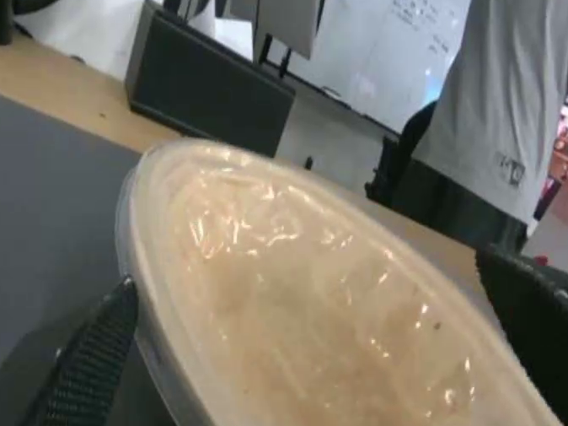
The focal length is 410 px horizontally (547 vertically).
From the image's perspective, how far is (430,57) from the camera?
2868mm

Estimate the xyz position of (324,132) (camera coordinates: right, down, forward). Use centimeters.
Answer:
(28.4, -42.3, 293.8)

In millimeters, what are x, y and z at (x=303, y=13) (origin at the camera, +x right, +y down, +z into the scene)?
(79, -592, 1647)

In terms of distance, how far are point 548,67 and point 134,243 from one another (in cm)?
118.7

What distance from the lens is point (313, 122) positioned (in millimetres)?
2900

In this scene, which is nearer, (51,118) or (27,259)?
(27,259)

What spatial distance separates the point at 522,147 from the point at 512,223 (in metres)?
0.15

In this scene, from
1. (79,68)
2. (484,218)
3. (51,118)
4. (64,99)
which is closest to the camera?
(51,118)

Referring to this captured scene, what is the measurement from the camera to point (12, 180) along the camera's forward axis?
0.25 m

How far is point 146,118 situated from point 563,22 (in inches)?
40.26

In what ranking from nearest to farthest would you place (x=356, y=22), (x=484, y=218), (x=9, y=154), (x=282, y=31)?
(x=9, y=154), (x=484, y=218), (x=282, y=31), (x=356, y=22)

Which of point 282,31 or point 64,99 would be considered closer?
point 64,99

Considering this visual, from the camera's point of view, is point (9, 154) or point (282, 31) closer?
point (9, 154)

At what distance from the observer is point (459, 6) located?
2.81 meters

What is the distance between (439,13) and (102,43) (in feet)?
8.81

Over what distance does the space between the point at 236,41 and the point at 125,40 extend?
15.9 cm

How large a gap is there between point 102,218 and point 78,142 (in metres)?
0.10

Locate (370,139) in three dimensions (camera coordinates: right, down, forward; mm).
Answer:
(631, -399, 3034)

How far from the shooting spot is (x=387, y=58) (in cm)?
277.8

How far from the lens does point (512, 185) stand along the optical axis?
1.05m

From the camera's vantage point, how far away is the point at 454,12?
9.244 ft

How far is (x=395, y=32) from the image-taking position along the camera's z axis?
2.74 meters

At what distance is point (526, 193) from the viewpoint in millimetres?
1060
